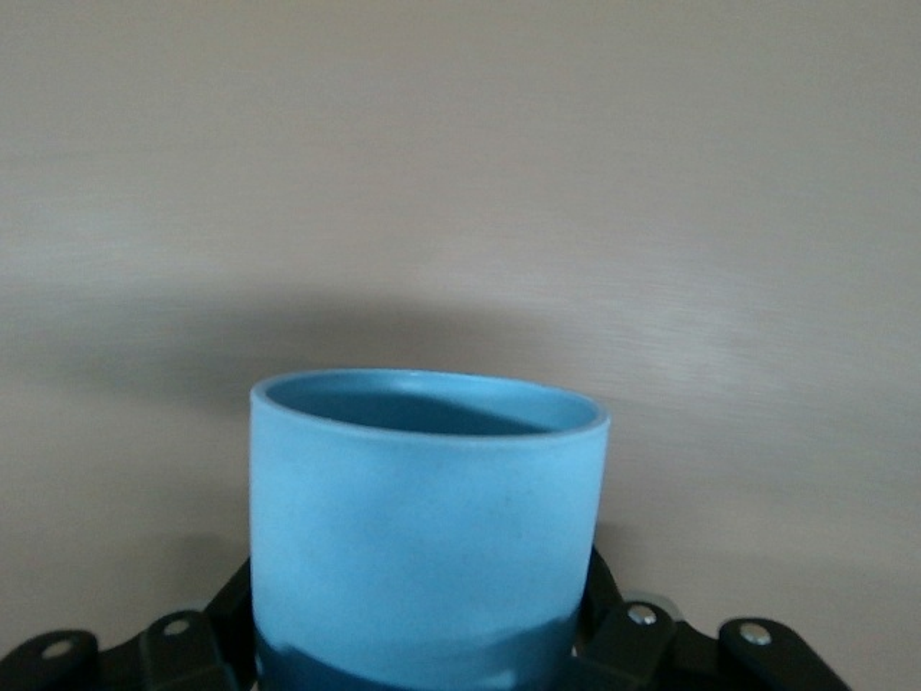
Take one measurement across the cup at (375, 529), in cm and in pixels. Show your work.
Actual span ≈ 6.4 cm
Opposite edges: (251, 529), (592, 529)
Span in the image = 592 - 251 = 341 px
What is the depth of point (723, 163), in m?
0.16
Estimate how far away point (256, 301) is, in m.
0.16
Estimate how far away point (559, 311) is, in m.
0.16
